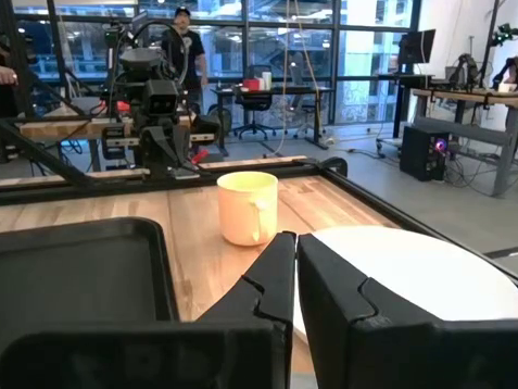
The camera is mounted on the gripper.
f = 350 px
required lateral move for the plate at x=413, y=274: right
gripper-frame up/down to the plate at x=413, y=274: 19.2 centimetres down
